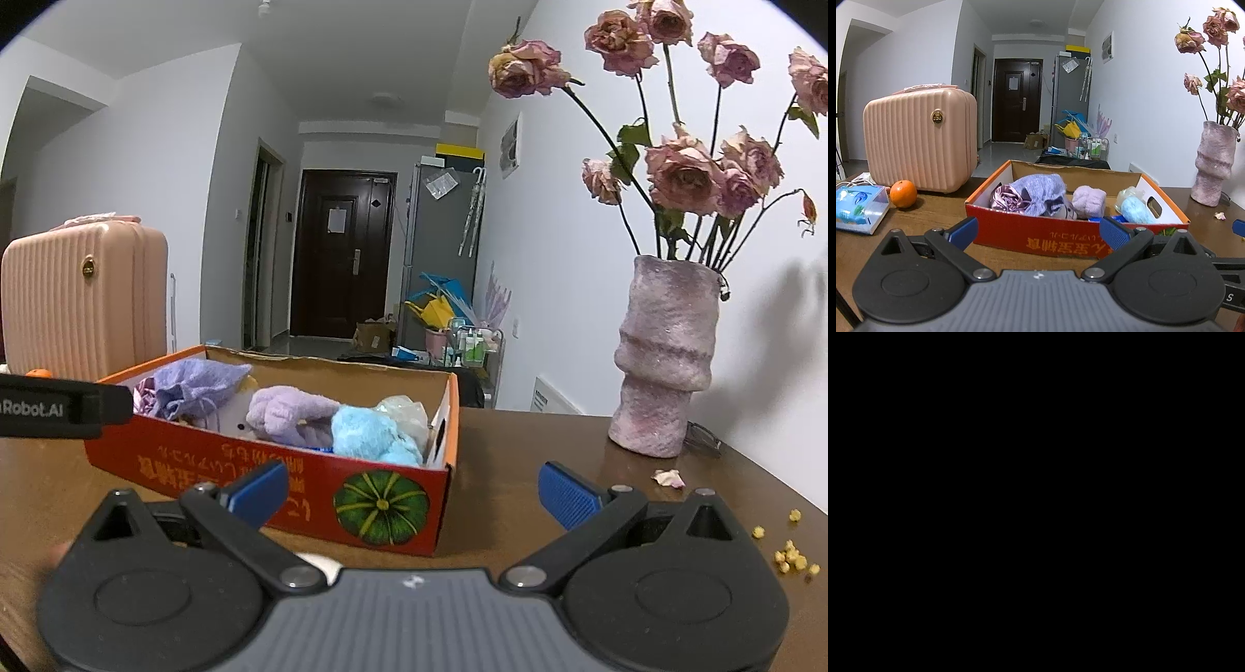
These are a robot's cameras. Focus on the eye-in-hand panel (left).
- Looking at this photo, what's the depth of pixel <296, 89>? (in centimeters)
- 290.2 cm
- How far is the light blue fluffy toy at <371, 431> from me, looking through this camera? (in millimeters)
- 285 mm
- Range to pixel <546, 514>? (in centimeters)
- 29.4 cm
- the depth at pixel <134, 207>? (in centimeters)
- 217.4 cm
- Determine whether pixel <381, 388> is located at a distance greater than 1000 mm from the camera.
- no
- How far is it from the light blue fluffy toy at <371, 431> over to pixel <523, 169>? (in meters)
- 1.914 m
